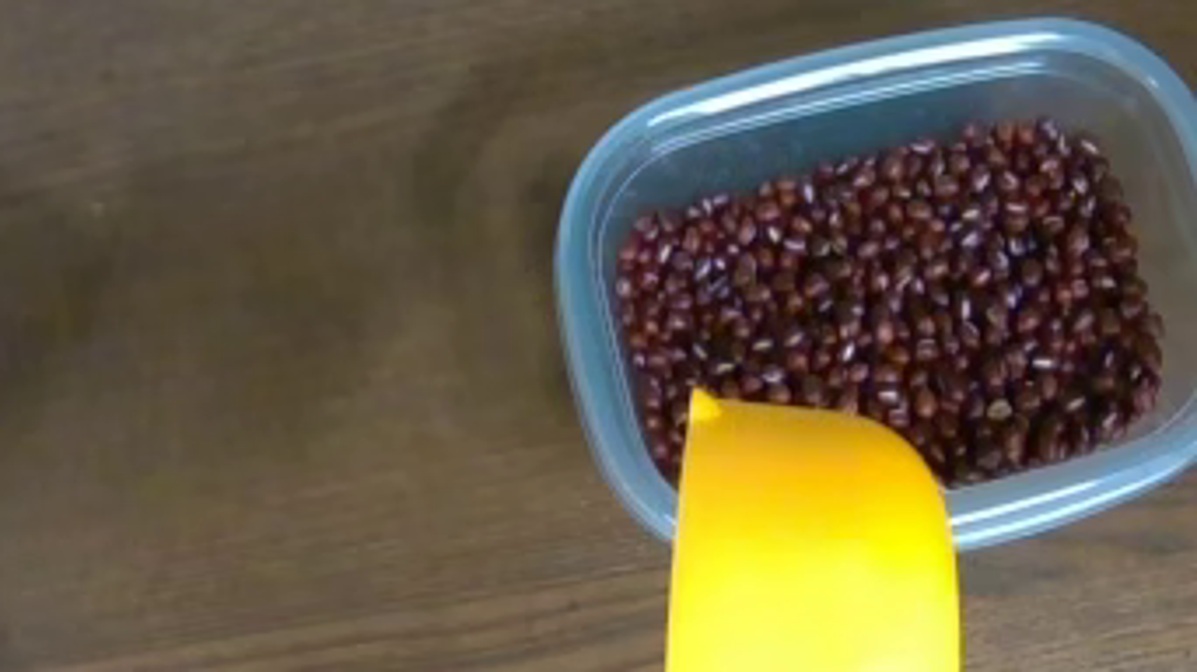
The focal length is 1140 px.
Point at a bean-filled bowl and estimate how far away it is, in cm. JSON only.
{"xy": [908, 232], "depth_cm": 29.9}
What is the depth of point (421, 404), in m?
0.333
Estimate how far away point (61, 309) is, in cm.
33.5
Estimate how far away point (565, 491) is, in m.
0.330
